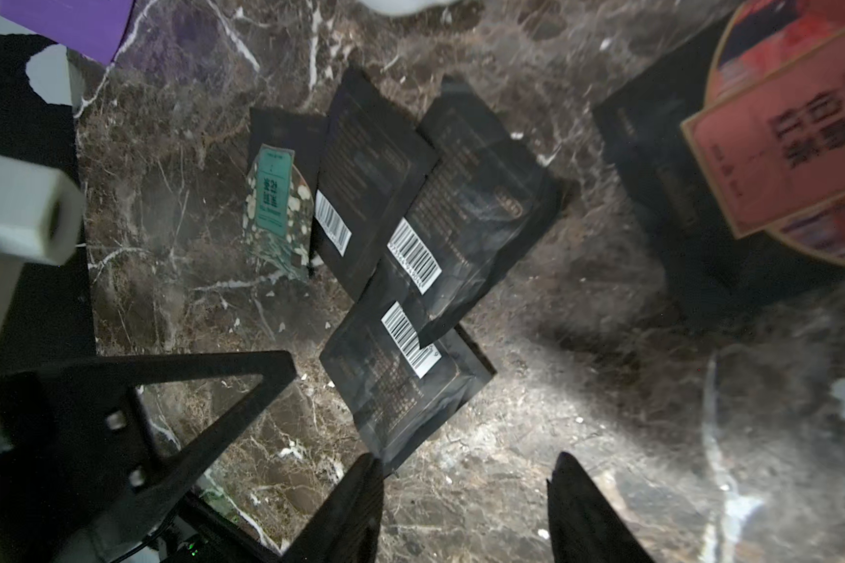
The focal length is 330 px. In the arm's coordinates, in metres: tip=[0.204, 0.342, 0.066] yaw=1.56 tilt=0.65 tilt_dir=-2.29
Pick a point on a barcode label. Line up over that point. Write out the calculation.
Barcode label: at (421, 357)
Where the gripper would land: (525, 396)
Error right in the image ≈ -0.053 m
Error up in the image ≈ 0.008 m
Image right, in the arm's axes = (cos(yaw), sin(yaw)) = (cos(1.56), sin(1.56)) = (0.011, 1.000)
Image up, in the arm's axes = (-sin(yaw), cos(yaw)) = (-1.000, 0.011)
Move = error right × image right + error up × image up = -0.053 × (0.011, 1.000) + 0.008 × (-1.000, 0.011) = (-0.009, -0.053) m
Target = tip + move = (0.204, 0.342) + (-0.009, -0.053) = (0.195, 0.289) m
Length of the move = √((-0.009)² + (-0.053)²) = 0.054 m
Already lined up (within 0.02 m)? 0.054 ≥ 0.02, so no
